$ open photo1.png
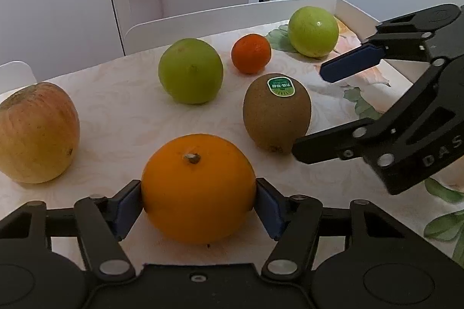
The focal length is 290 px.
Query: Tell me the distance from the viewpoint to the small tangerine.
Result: Approximately 25.0 cm
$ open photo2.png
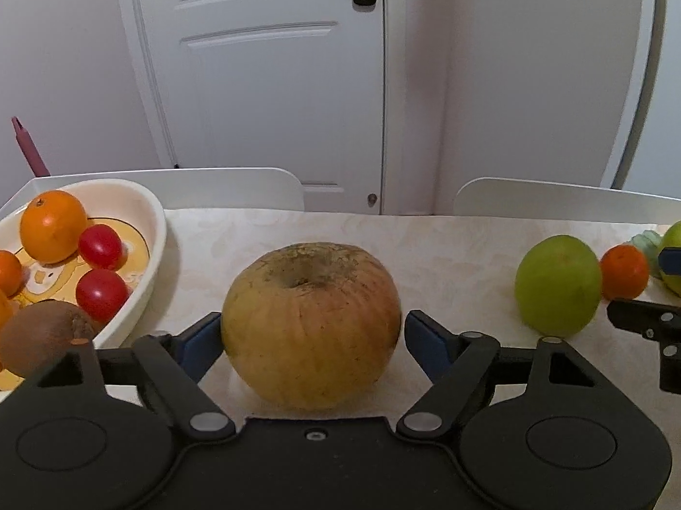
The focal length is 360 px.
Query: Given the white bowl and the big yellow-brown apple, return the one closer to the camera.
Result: The big yellow-brown apple
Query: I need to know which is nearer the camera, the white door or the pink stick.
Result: The pink stick
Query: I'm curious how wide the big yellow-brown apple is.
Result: Approximately 6.6 cm
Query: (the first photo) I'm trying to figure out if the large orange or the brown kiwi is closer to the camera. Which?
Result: The large orange
